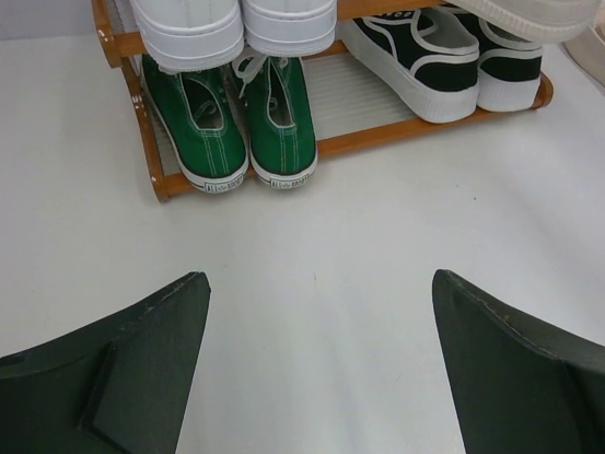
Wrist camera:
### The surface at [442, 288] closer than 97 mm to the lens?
no

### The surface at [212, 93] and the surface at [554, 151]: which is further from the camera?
the surface at [554, 151]

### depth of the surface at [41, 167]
474 mm

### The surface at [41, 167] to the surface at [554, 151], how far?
595 mm

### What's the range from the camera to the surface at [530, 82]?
468 mm

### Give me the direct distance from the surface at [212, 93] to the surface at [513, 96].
333 mm

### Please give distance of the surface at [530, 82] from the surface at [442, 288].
434 mm

